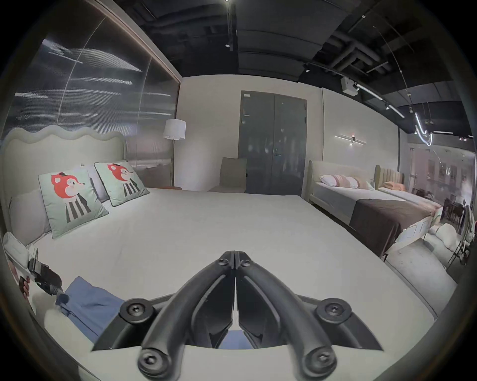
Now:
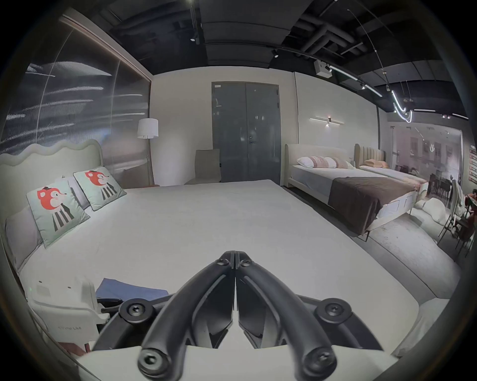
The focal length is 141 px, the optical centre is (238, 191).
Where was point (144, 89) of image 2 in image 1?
[172, 90]
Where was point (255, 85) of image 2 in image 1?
[284, 98]
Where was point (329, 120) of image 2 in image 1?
[353, 139]
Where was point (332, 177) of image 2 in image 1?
[355, 198]
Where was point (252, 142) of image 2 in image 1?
[277, 154]
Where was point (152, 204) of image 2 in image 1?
[180, 209]
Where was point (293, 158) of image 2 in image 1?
[316, 175]
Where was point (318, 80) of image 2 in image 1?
[344, 98]
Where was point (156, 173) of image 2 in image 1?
[178, 176]
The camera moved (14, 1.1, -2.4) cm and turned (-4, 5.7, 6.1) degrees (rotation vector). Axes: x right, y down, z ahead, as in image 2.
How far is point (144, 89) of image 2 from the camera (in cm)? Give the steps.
In image 1: (172, 90)
Lens distortion: too large to triangulate
Depth by eye ≈ 197.4 cm
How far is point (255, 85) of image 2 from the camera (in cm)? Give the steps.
In image 1: (284, 98)
Lens distortion: too large to triangulate
Depth by eye ≈ 245.6 cm
